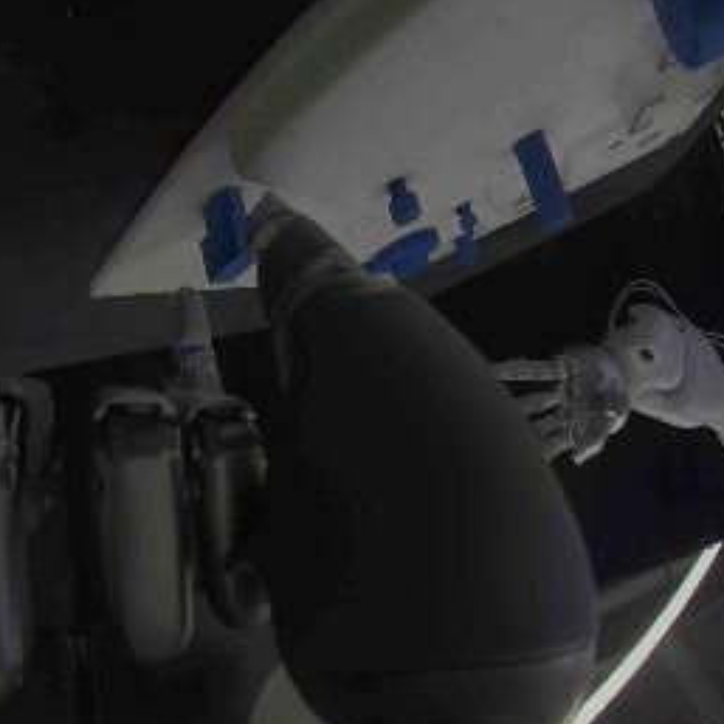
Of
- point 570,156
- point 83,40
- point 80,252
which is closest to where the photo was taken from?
point 83,40

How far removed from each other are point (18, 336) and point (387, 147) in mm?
224

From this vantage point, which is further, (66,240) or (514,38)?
(66,240)

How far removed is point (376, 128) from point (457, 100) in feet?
0.098

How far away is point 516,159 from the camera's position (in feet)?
0.617

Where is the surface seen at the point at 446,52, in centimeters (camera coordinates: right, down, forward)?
(2.6, -6.6, 9.0)

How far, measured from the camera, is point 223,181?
12.8 cm

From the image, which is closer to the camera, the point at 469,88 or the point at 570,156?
the point at 469,88

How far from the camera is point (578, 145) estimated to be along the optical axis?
0.796 ft

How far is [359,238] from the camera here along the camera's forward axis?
26.0 cm

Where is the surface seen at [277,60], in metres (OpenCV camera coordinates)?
(-0.021, -0.066, 0.089)

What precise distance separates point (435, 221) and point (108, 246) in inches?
9.53

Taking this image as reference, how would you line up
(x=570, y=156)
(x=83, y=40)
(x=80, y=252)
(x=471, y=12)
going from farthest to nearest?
(x=570, y=156)
(x=80, y=252)
(x=471, y=12)
(x=83, y=40)

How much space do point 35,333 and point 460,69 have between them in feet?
0.807

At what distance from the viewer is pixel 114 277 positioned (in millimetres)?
152

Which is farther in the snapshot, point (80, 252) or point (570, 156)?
point (570, 156)

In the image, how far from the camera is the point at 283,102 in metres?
0.093

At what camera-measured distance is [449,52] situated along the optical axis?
90mm

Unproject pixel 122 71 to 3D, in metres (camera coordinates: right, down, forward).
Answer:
(-0.058, -0.060, 0.072)

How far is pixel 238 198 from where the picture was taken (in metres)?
0.134

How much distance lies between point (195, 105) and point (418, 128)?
75 mm

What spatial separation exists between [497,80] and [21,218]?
0.169 m

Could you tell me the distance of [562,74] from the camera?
0.122 m
